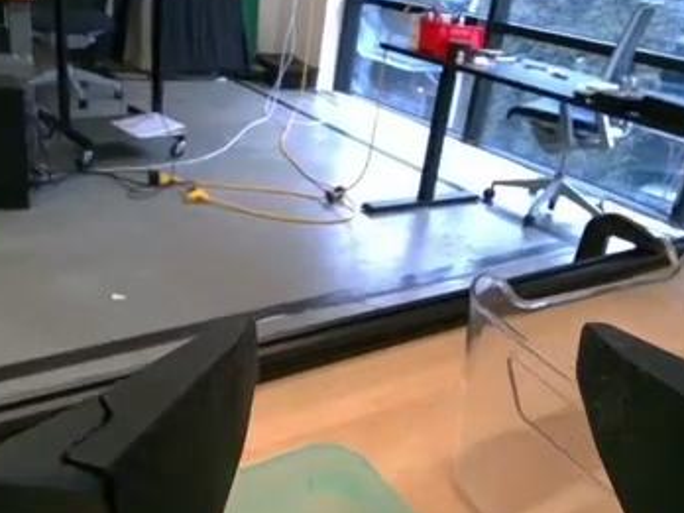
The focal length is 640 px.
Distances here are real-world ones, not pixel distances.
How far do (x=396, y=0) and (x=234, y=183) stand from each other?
7.857 ft

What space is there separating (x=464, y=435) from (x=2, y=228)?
245.3cm

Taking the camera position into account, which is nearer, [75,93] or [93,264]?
[93,264]

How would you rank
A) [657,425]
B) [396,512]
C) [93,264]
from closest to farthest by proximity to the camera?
[657,425]
[396,512]
[93,264]

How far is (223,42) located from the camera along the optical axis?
5.100 meters

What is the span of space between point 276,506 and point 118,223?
2517mm

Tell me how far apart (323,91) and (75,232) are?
3.266 metres

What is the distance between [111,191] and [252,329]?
9.682 ft

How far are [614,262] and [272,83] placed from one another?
5044mm

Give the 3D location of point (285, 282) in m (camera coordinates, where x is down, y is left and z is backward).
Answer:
(0.092, 0.204, -2.339)

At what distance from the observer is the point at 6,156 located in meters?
2.436

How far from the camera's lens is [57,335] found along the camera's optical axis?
183.8cm

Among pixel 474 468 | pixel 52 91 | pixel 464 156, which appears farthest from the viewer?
pixel 464 156

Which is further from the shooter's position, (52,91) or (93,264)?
(52,91)

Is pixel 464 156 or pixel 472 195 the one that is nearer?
pixel 472 195

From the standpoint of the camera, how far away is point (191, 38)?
494.2cm

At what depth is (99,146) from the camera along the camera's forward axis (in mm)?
3142

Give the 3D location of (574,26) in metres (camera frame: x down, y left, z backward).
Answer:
(-1.364, -1.381, -3.688)

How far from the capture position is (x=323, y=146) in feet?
13.054

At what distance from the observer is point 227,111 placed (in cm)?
440.5

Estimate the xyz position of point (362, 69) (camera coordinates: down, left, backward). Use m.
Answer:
(-1.506, -0.167, -5.084)

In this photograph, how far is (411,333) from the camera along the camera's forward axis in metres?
0.460

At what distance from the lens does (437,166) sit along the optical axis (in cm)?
325.6
